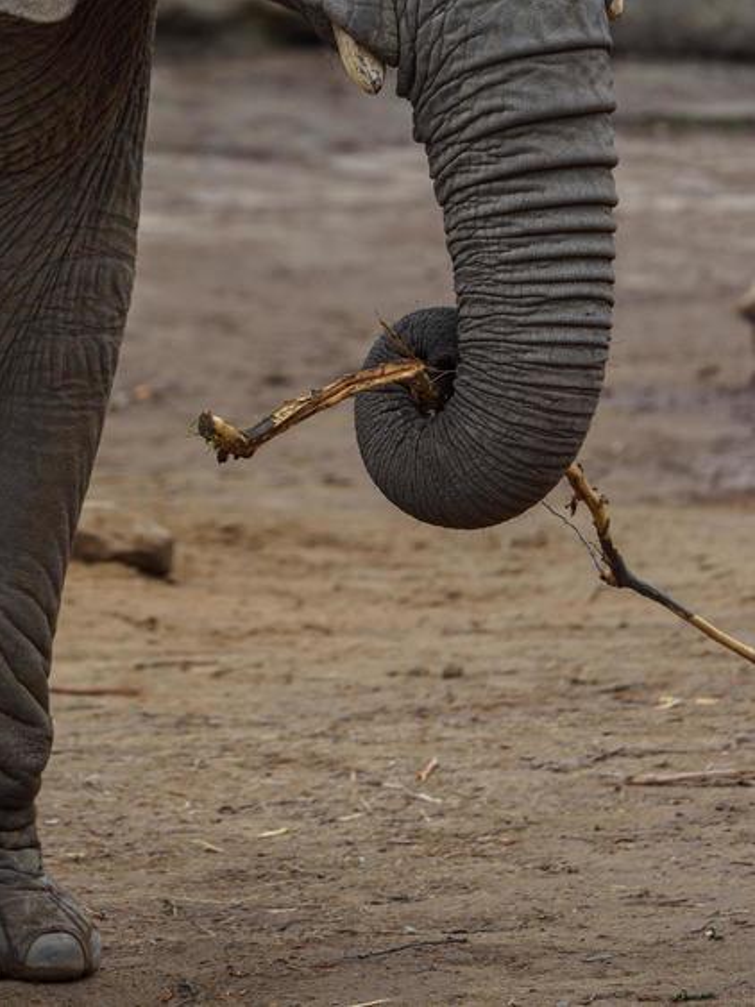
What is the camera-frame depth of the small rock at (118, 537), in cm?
1615.6
